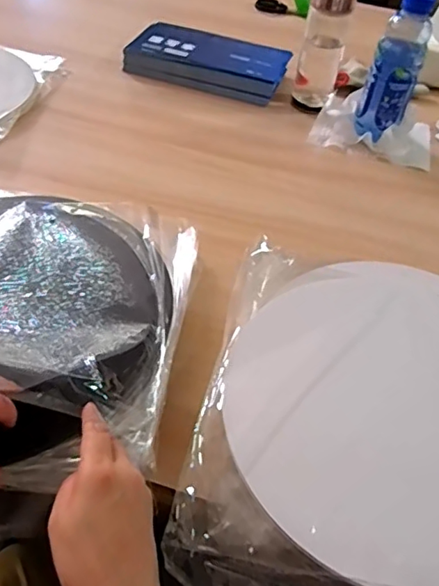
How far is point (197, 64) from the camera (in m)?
0.901
